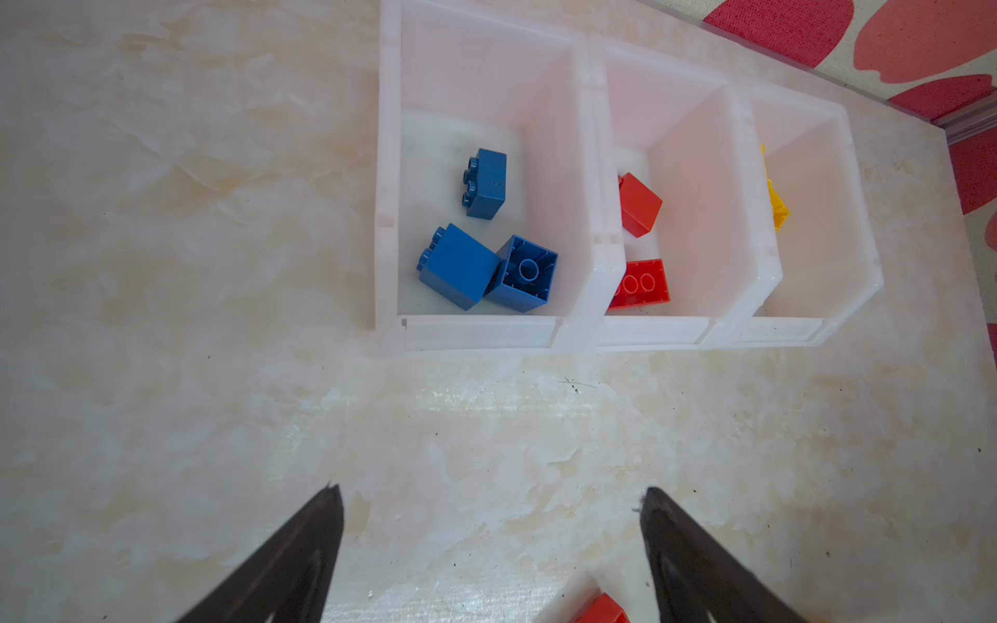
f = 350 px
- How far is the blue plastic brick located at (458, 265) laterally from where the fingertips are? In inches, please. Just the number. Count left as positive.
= 0.7
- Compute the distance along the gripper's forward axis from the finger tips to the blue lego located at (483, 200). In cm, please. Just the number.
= 17.2
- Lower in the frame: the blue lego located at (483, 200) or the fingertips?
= the fingertips
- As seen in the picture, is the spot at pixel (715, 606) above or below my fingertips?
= below
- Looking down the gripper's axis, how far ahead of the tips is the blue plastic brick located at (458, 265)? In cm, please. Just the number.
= 13.8
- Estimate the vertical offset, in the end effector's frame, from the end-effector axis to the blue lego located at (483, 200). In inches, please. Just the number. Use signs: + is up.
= 1.7
